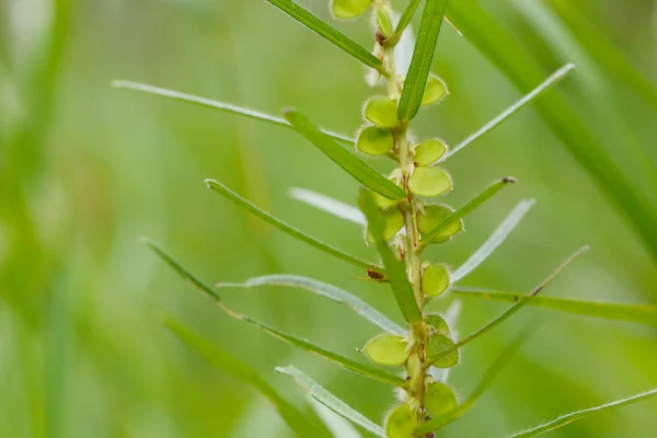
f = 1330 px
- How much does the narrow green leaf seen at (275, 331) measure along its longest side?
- Roughly 33 mm.
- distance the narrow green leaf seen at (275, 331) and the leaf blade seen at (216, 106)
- About 28 mm apart.
